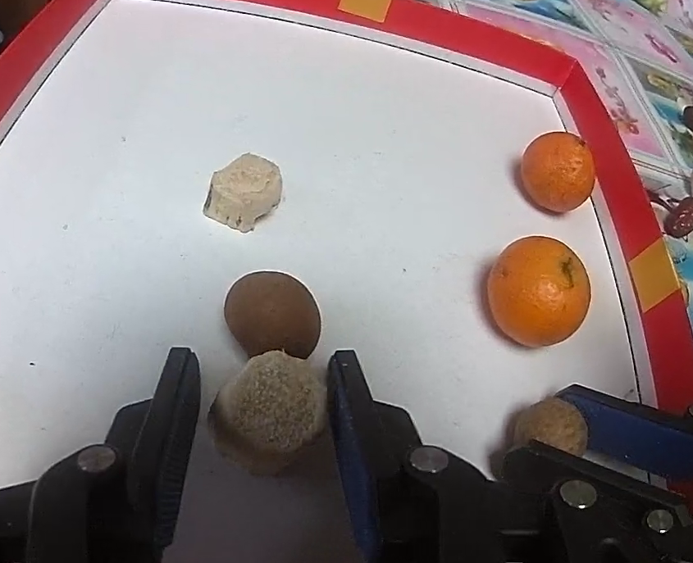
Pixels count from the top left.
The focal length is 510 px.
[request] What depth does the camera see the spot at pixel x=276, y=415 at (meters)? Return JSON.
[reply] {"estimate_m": 0.102}
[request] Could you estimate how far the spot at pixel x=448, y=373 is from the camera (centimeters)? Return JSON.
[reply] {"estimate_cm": 15.0}
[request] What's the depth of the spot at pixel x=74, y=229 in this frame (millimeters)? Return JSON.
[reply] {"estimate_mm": 140}
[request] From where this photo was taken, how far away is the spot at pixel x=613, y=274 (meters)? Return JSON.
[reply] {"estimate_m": 0.197}
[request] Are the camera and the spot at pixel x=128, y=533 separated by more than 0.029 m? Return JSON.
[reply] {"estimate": true}
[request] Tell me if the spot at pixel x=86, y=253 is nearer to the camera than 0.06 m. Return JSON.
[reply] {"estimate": false}
